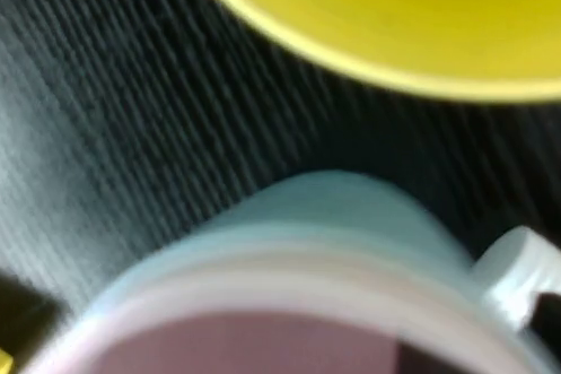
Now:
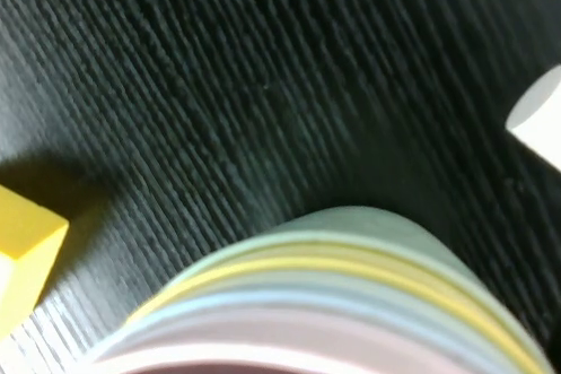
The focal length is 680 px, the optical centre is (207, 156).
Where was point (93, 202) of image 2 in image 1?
[37, 340]
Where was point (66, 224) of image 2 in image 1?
[8, 360]
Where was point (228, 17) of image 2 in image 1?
[174, 155]
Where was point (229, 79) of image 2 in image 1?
[177, 218]
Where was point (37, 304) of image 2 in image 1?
out of view
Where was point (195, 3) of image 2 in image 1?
[140, 140]
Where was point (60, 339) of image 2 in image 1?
out of view
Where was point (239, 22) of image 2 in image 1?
[186, 160]
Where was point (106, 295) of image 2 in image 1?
out of view
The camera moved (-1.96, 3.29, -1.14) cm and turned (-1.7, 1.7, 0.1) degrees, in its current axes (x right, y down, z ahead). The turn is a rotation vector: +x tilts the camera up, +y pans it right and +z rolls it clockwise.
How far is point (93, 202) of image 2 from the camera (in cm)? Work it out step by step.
Match in image 1: (37, 340)
Lens distortion: small
Corrected for the turn = (37, 340) rotated by (1.7, -1.7, -0.1) degrees = (17, 320)
Shift in y = 320 - 202 = 118 px
Pixels from centre = 320 - 156 = 164 px
Depth = (focal length * move down - pixels from centre * move ahead) / shift = (680 * 3.29 - 164 * (-1.14)) / 118 = (2237.2 - (-186.96)) / 118 = 2424.16 / 118 = 20.5 cm
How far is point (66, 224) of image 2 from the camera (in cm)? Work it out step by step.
Match in image 1: (8, 360)
Lens distortion: small
Corrected for the turn = (8, 360) rotated by (1.7, -1.7, -0.1) degrees = (-12, 340)
Shift in y = 340 - 224 = 116 px
Pixels from centre = 340 - 156 = 184 px
Depth = (focal length * move down - pixels from centre * move ahead) / shift = (680 * 3.29 - 184 * (-1.14)) / 116 = (2237.2 - (-209.76)) / 116 = 2446.96 / 116 = 21.1 cm
